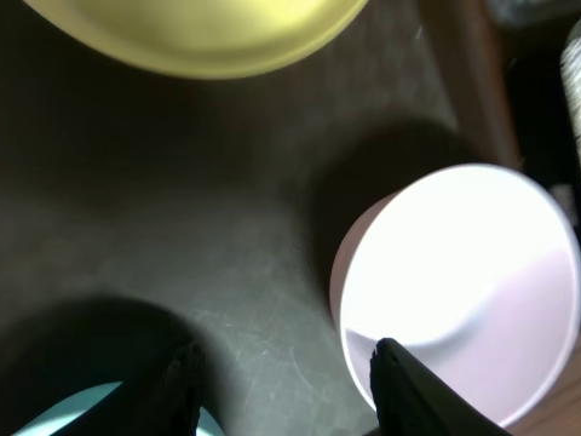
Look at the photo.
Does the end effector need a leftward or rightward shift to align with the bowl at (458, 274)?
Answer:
I'd say right.
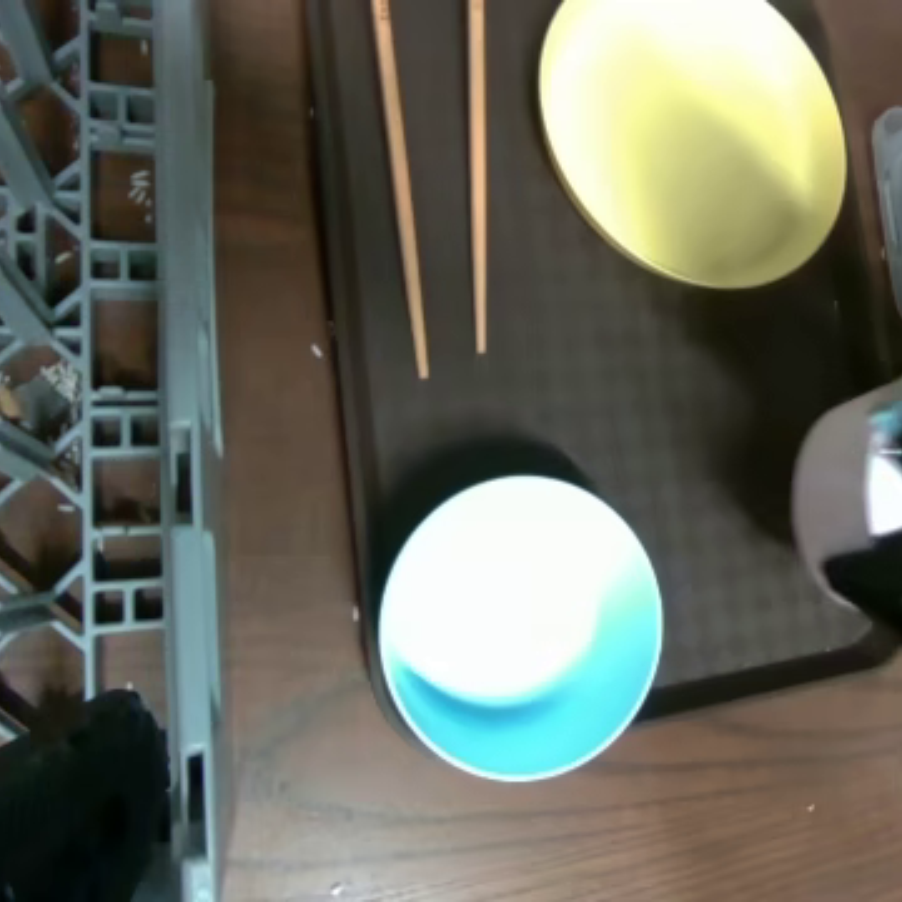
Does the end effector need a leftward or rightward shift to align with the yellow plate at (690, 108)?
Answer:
I'd say right.
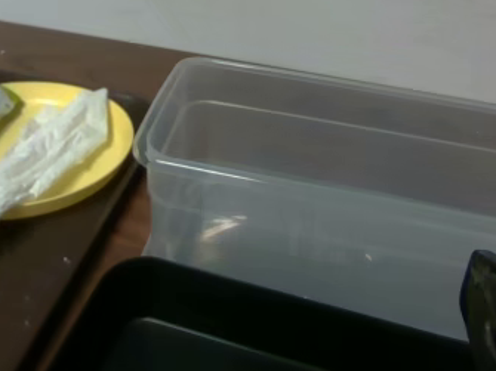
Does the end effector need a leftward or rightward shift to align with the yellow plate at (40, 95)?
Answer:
I'd say left.
